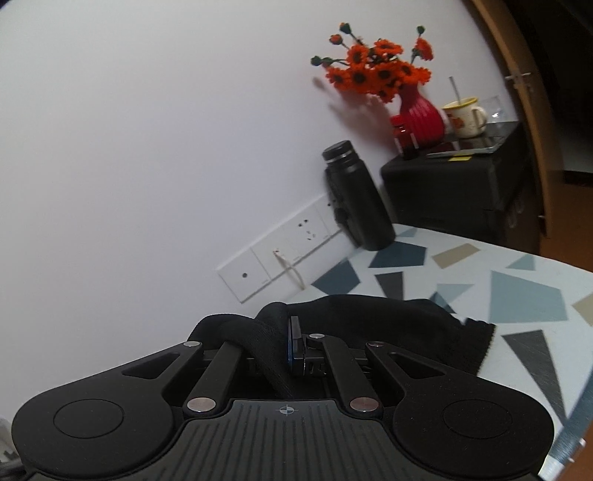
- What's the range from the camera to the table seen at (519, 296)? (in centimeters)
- 30.9 cm
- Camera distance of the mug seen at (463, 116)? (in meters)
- 0.476 m
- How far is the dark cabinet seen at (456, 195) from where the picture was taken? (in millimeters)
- 464 mm
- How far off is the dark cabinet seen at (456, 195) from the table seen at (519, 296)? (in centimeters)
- 23.9 cm
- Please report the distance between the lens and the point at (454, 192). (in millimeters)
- 464 mm
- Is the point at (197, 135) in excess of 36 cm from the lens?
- yes
